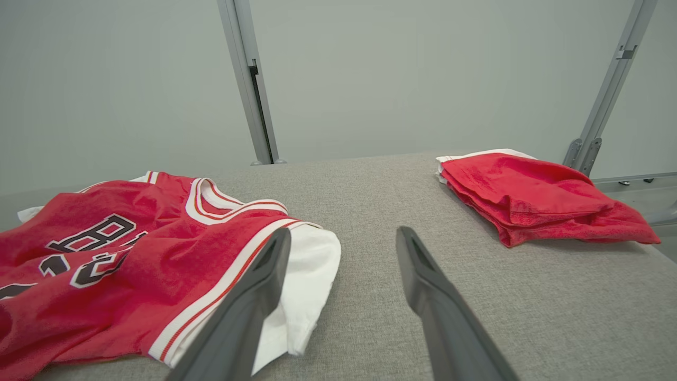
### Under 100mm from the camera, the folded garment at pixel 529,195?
No.

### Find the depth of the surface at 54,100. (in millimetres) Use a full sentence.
The depth of the surface at 54,100 is 674mm.

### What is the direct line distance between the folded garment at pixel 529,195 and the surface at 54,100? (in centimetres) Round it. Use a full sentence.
The actual distance between the folded garment at pixel 529,195 and the surface at 54,100 is close to 108cm.

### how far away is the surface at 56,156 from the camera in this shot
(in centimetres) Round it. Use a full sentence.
The depth of the surface at 56,156 is 76cm.

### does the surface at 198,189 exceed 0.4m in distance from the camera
No.

